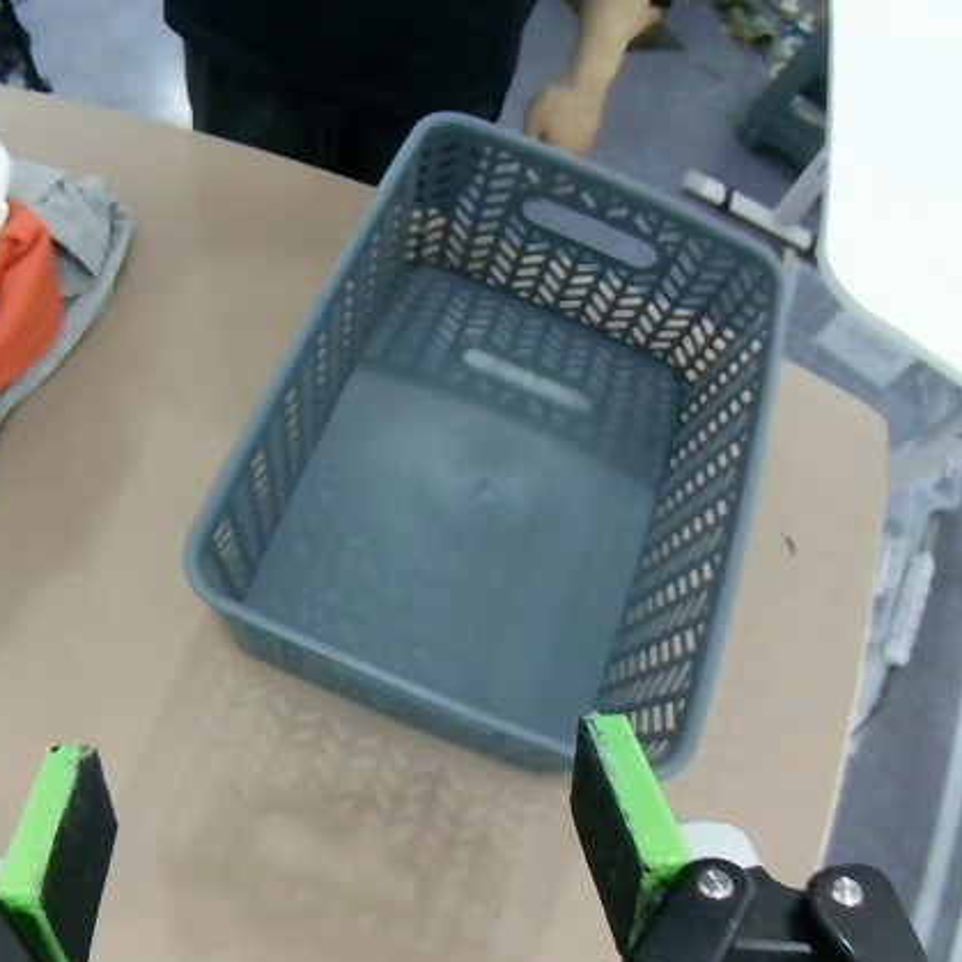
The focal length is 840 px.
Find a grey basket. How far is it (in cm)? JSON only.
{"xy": [471, 524], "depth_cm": 47.0}
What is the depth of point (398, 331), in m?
0.509
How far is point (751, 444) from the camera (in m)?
0.371
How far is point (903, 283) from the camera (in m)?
0.607
